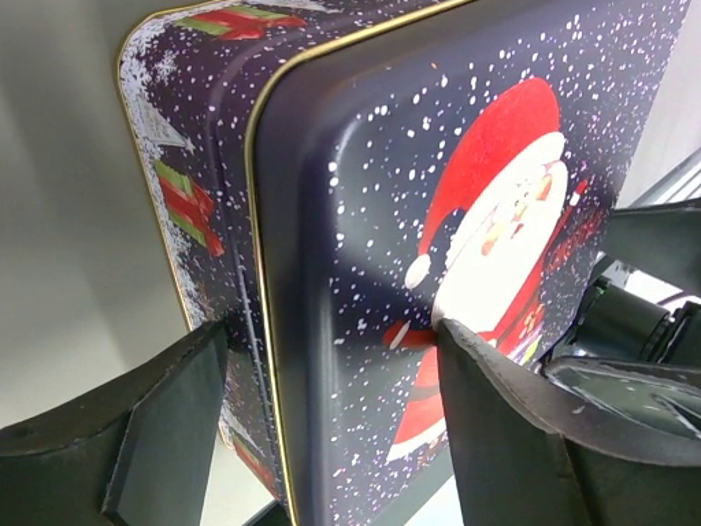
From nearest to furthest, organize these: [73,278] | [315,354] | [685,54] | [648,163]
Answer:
[315,354] < [73,278] < [685,54] < [648,163]

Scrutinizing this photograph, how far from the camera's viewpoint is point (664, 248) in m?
0.25

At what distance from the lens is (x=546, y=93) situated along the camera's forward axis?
0.14m

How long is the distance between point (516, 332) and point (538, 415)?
12.7cm

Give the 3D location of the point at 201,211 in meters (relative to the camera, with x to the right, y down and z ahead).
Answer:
(-0.033, -0.011, 0.118)

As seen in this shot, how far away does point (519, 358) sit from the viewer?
227 mm

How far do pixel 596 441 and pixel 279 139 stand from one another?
0.212 ft

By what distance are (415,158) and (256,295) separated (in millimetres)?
44

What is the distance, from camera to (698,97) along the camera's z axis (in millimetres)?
496

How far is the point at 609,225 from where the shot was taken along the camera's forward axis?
0.820 feet

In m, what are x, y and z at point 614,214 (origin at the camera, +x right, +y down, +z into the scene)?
(0.117, -0.022, 0.246)

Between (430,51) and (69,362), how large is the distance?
12.6 cm

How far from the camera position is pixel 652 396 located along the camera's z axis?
0.658 feet

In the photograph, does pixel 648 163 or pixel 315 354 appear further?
pixel 648 163

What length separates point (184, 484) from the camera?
107 millimetres

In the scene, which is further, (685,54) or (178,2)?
(685,54)

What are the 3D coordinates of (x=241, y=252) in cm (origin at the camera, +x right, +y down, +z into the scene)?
(-2.3, -0.2, 11.2)

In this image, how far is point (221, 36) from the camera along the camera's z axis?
10.8 cm

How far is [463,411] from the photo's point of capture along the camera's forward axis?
0.396 ft

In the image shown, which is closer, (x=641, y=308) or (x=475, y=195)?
(x=475, y=195)

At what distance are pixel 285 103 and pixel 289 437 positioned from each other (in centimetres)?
9.1

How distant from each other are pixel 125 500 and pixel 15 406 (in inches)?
3.45

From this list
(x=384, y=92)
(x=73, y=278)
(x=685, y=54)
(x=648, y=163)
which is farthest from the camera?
(x=648, y=163)
